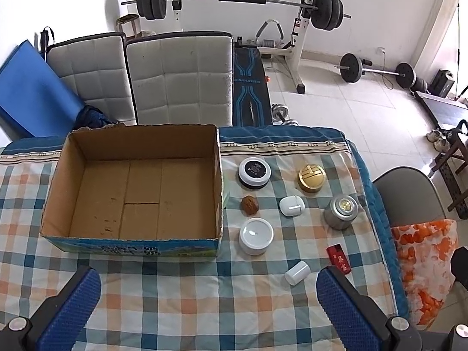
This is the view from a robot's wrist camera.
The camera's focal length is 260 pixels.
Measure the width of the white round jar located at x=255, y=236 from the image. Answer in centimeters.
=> That'd be about 6.6 cm.
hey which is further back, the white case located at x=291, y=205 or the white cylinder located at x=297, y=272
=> That's the white case.
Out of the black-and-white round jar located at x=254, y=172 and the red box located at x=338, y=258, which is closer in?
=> Going with the red box.
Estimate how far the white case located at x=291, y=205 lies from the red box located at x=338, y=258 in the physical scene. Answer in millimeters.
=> It comes to 152 mm.
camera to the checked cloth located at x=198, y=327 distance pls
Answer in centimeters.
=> Close to 42.6 cm.
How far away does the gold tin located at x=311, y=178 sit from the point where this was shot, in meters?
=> 0.567 m from the camera.
